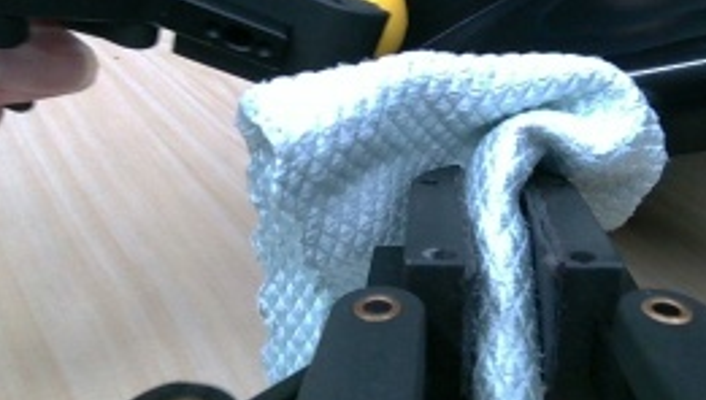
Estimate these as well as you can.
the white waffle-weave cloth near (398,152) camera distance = 0.103 meters
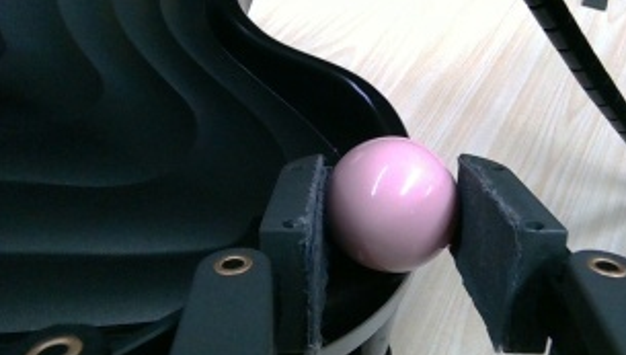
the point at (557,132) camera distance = 0.292 meters
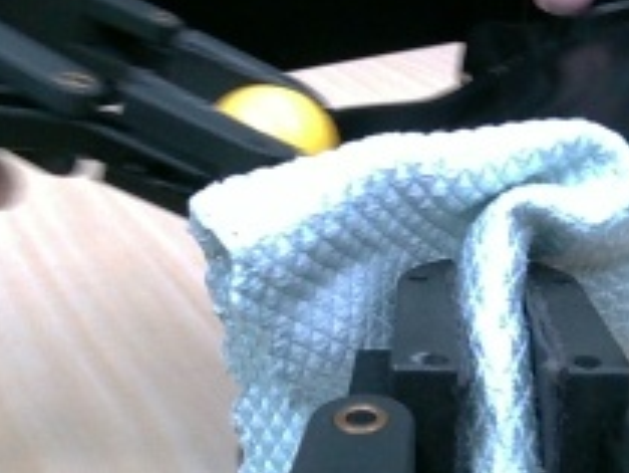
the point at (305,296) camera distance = 0.105 meters
